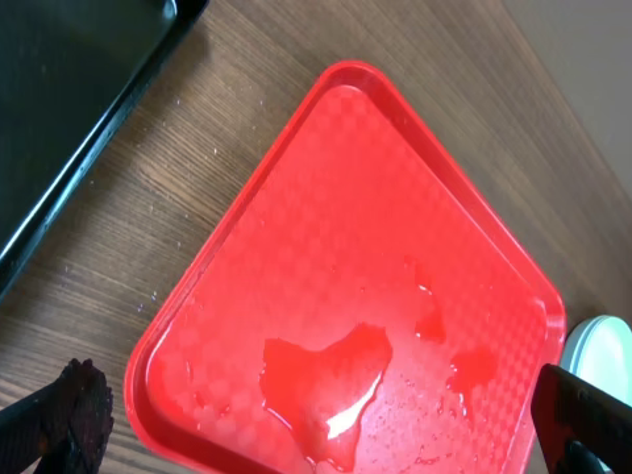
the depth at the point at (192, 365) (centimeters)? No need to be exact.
Its depth is about 26 cm.
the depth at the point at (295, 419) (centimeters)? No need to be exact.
Its depth is about 30 cm.
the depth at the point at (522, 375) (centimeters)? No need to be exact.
Its depth is about 45 cm.
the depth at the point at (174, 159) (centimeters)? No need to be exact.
Its depth is about 26 cm.
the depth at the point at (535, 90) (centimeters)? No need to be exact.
Its depth is about 49 cm.
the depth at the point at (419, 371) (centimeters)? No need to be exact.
Its depth is about 37 cm.
